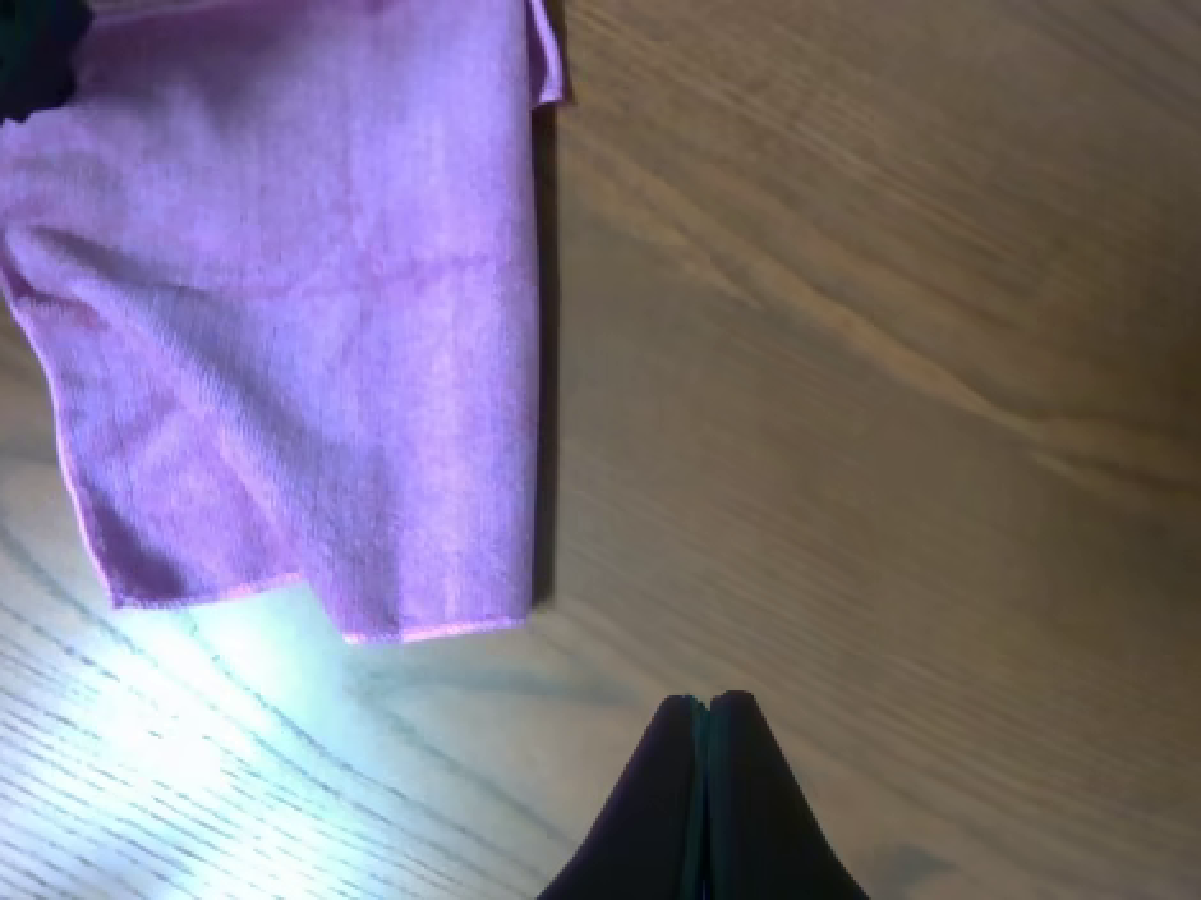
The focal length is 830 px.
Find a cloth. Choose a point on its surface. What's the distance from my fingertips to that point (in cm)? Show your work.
Where the fingertips would meet: at (701, 760), depth ≈ 9.5 cm
Cloth: at (259, 216), depth ≈ 35.8 cm
Forward = object depth − fingertip depth = 35.8 − 9.5 = 26.3 cm
Right of the fingertips ≈ -19.3 cm
Down from the fingertips ≈ -13.9 cm
Distance = √(forward² + right² + down²) = √(26.3² + (-19.3)² + (-13.9)²) = 35.5 cm
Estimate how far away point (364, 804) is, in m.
0.344
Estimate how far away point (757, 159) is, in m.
0.382
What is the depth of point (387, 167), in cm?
36.4
